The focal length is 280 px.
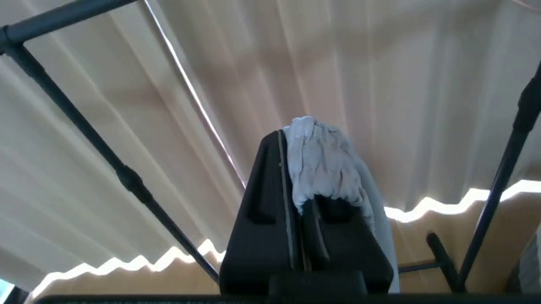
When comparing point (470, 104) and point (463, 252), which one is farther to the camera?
point (463, 252)

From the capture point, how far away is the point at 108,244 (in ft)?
4.157

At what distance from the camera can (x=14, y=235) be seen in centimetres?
121.0

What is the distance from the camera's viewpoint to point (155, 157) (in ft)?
2.893

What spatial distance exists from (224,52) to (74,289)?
1494 millimetres

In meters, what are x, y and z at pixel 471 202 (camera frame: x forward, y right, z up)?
(1.134, 0.831, -0.217)

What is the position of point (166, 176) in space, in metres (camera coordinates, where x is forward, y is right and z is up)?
(0.936, -0.344, -0.088)

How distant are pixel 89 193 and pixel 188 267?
56.9 centimetres

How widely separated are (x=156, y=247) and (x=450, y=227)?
4.208 ft

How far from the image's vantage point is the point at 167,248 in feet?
4.426

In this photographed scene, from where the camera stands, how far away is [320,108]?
82.3 centimetres

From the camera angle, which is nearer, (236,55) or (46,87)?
(46,87)

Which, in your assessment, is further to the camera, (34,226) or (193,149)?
(34,226)

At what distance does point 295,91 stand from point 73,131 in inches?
26.50

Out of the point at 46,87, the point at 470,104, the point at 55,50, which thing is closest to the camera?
the point at 46,87

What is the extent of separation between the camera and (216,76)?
73.8cm

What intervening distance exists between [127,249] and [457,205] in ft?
4.807

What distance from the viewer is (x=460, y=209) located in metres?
1.133

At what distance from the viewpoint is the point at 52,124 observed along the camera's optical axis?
828 millimetres

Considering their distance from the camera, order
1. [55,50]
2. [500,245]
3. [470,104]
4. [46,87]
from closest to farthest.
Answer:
1. [46,87]
2. [55,50]
3. [470,104]
4. [500,245]

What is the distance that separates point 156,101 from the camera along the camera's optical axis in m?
0.808

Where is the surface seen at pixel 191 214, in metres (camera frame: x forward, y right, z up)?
(1.121, -0.310, -0.263)

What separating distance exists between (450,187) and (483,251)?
0.808ft
